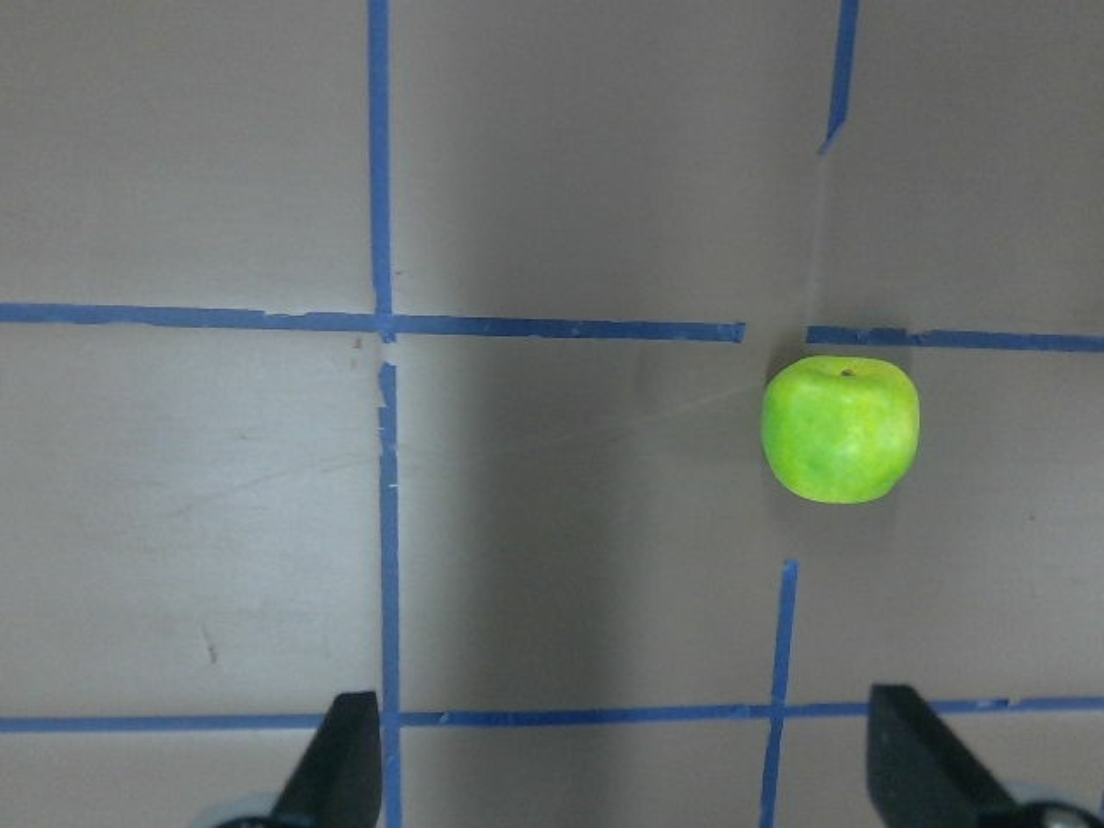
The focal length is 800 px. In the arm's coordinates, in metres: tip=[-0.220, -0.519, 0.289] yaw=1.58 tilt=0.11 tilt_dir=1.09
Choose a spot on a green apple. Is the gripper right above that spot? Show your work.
Green apple: at (840, 414)
Going straight down, the gripper lands at: (530, 434)
Offset right in the picture: about 0.149 m
Offset up in the picture: about 0.017 m
Picture right, in the arm's axes = (cos(yaw), sin(yaw)) = (cos(1.58), sin(1.58)) = (-0.009, 1.000)
Picture up, in the arm's axes = (-sin(yaw), cos(yaw)) = (-1.000, -0.009)
Move = offset right * picture right + offset up * picture up = 0.149 * (-0.009, 1.000) + 0.017 * (-1.000, -0.009) = (-0.018, 0.149) m
Goal = tip + move = (-0.220, -0.519) + (-0.018, 0.149) = (-0.238, -0.370) m
Length of the move = sqrt((-0.018)^2 + 0.149^2) = 0.150 m
Lined up (within 0.02 m)? 0.150 >= 0.02, so no
